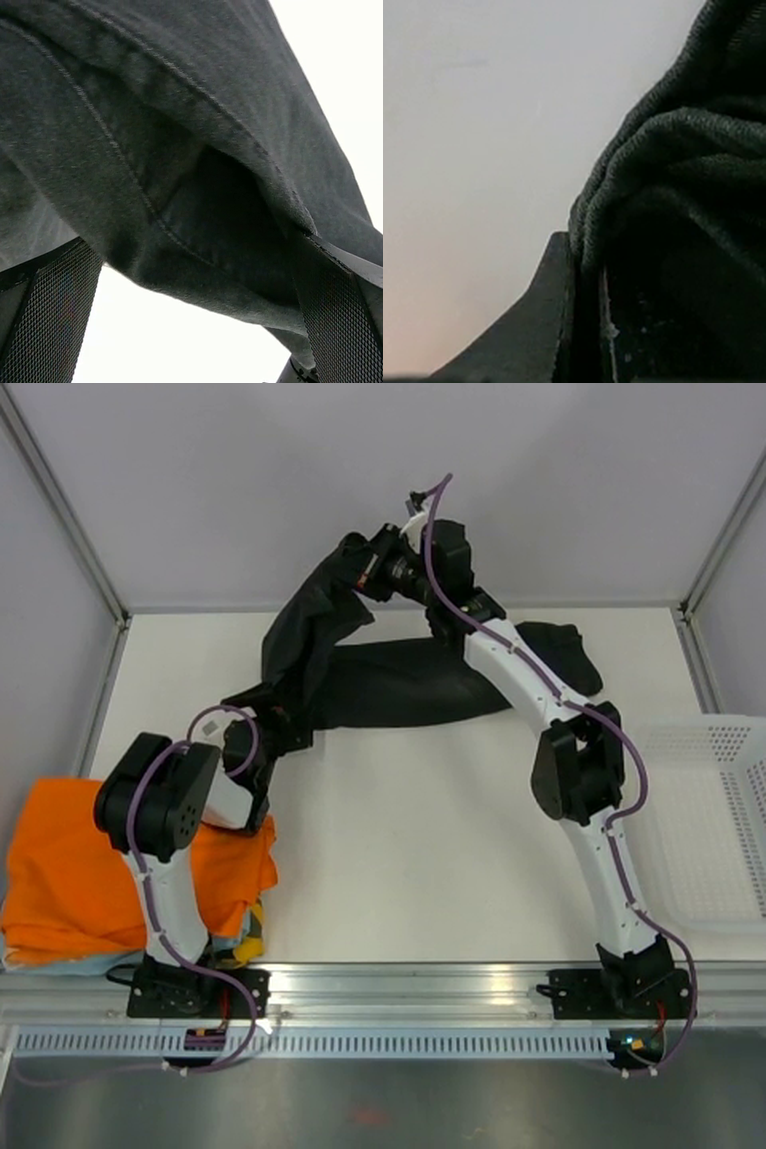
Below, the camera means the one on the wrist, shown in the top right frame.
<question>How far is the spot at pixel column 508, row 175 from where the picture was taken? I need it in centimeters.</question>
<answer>67.4 centimeters.</answer>
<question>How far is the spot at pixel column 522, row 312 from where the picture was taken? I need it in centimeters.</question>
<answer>10.2 centimeters.</answer>
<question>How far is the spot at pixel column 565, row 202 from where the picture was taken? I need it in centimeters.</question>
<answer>70.2 centimeters.</answer>
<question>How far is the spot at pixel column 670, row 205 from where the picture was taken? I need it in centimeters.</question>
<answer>12.0 centimeters.</answer>
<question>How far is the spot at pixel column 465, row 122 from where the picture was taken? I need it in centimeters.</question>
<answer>64.4 centimeters.</answer>
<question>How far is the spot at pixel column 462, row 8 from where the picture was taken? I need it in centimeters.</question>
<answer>60.8 centimeters.</answer>
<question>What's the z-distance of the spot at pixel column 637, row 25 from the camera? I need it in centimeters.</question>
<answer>66.4 centimeters.</answer>
